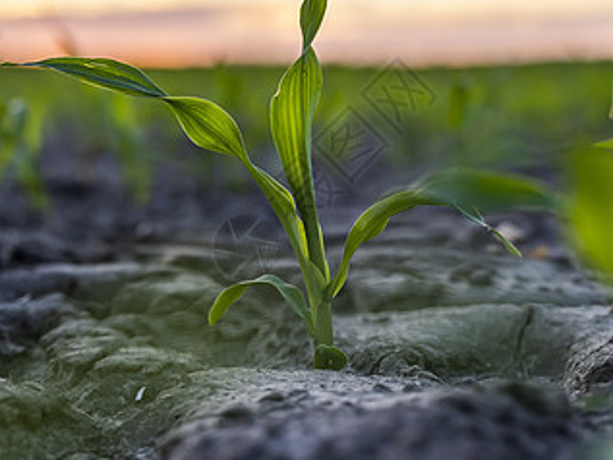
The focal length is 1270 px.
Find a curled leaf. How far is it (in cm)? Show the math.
Position in the image: (267, 281)
Edges: (213, 302), (302, 296)
Span in pixels = √((302 − 213)² + (302 − 296)²) = 89 px
Actual span ≈ 3.3 cm
Distance = focal length × actual span ÷ span in pixels = 1270 × 3.3 ÷ 89 = 47.1 cm
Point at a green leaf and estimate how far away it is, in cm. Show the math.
Position in the image: (445, 196)
Edges: (347, 236), (538, 184)
Span in pixels = √((538 − 347)² + (236 − 184)²) = 198 px
Actual span ≈ 5.8 cm
Distance = focal length × actual span ÷ span in pixels = 1270 × 5.8 ÷ 198 = 37.2 cm
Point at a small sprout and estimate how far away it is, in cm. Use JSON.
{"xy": [298, 171], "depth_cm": 47.7}
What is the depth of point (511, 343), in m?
0.525
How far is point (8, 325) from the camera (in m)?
0.568
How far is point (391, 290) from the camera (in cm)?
61.1
